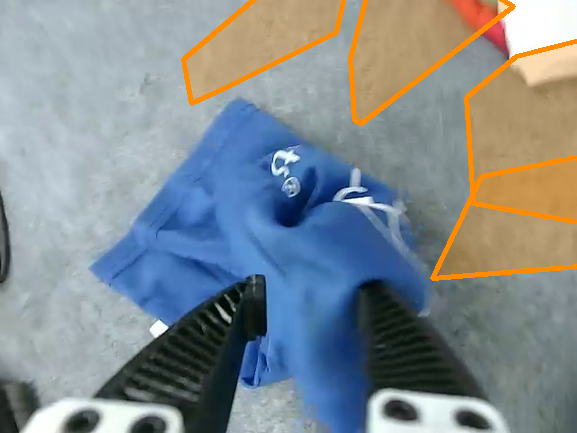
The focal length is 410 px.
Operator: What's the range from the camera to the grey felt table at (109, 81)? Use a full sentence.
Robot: Seen from the camera, the grey felt table at (109, 81) lies at a depth of 32.4 centimetres.
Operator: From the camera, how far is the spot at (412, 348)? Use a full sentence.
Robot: From the look of it, the spot at (412, 348) is 9.4 centimetres from the camera.
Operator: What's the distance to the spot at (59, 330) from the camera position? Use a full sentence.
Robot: In this image, the depth of the spot at (59, 330) is roughly 28.7 centimetres.
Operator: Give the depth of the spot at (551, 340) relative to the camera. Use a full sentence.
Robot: The camera is separated from the spot at (551, 340) by 25.1 centimetres.
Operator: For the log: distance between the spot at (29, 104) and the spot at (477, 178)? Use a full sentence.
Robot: The estimated distance from the spot at (477, 178) to the spot at (29, 104) is 34.0 centimetres.
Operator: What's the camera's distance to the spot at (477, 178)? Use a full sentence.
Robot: Looking through the camera, the spot at (477, 178) is about 27.5 centimetres away.
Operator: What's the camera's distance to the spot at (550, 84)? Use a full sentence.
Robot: The distance between the lens and the spot at (550, 84) is 28.3 centimetres.
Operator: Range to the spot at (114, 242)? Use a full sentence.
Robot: The image puts the spot at (114, 242) at a depth of 29.5 centimetres.
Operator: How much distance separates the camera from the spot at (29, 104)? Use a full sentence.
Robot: The spot at (29, 104) is at a depth of 32.7 centimetres.
